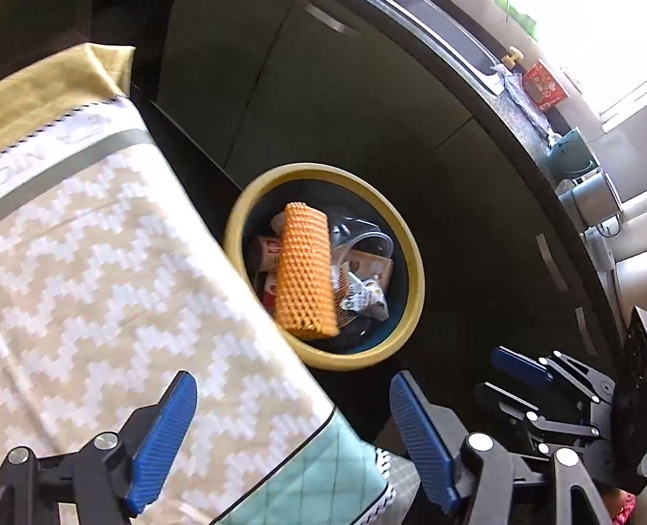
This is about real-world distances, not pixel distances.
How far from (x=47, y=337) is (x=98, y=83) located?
24.3 cm

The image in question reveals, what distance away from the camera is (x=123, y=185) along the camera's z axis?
0.21 m

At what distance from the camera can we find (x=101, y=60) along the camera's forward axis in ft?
0.78

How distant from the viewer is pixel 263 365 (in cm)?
21.7

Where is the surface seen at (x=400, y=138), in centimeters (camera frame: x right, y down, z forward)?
(15.0, -23.9, 58.5)

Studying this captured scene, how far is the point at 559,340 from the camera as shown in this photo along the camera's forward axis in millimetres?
578

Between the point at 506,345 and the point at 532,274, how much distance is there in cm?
23.1

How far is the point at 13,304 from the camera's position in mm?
145

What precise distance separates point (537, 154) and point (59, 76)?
68.8 centimetres

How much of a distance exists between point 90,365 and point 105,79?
0.27 meters

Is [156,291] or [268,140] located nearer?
[156,291]

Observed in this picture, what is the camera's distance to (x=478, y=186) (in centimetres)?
54.2

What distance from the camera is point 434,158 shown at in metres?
0.57

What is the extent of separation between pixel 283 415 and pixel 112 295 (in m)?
0.14

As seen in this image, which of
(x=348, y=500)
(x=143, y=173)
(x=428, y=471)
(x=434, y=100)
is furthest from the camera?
(x=434, y=100)

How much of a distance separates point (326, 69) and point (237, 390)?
607mm

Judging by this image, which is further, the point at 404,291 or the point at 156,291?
the point at 404,291

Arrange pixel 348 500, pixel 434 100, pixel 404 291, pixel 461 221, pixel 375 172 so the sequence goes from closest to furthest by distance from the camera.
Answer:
pixel 348 500 → pixel 404 291 → pixel 434 100 → pixel 461 221 → pixel 375 172

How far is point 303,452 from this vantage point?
0.20m

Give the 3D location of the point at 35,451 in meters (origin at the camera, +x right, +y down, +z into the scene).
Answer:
(-0.182, 0.116, 0.118)

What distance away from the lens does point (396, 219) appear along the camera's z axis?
402 millimetres

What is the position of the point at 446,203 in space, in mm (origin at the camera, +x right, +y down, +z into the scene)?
(244, -121, 610)

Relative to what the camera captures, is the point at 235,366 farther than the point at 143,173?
No
